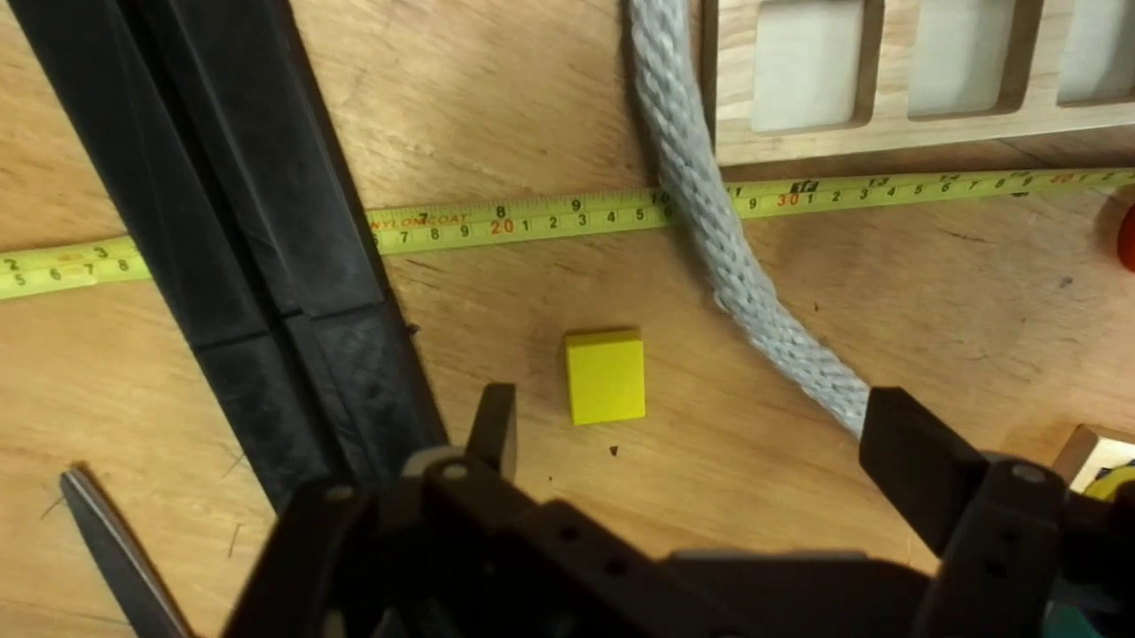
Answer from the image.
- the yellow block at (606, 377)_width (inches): 1.1
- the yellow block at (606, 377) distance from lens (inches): 9.1
